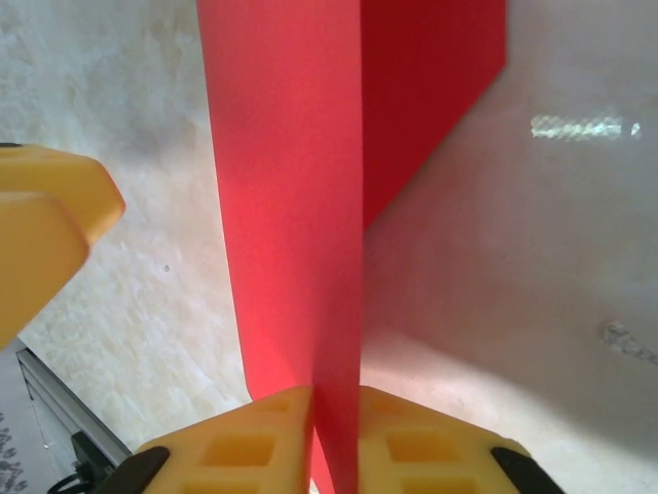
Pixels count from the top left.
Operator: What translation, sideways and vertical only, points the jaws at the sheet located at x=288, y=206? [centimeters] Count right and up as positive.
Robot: [-1.0, +4.1]
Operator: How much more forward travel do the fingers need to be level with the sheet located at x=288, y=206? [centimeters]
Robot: 1.9
